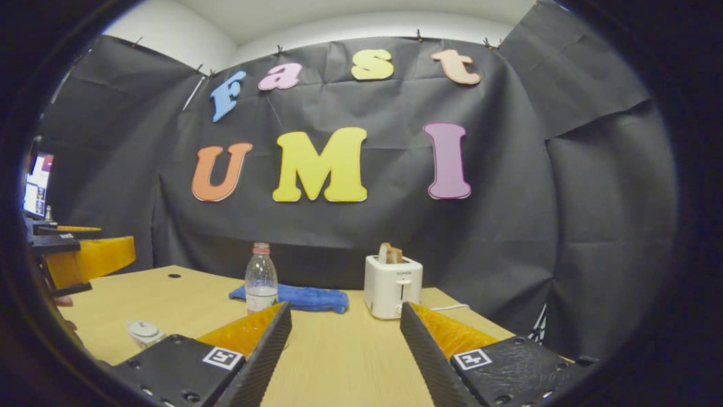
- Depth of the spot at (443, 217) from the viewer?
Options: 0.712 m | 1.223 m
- 0.712 m
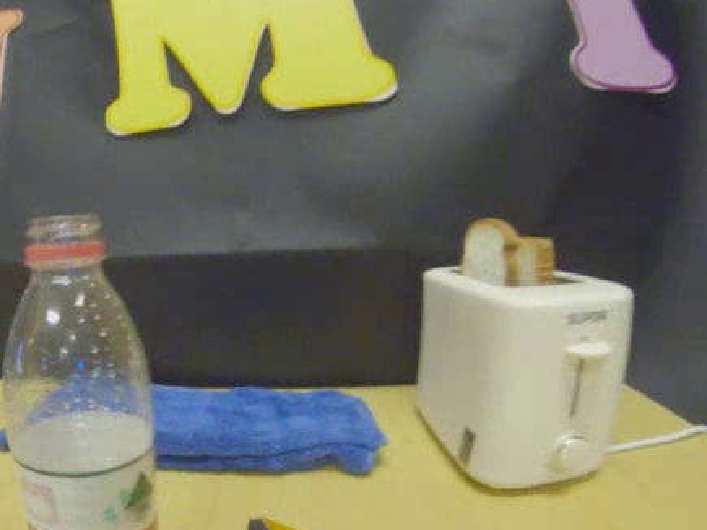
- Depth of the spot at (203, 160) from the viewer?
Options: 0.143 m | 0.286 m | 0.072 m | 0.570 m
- 0.570 m
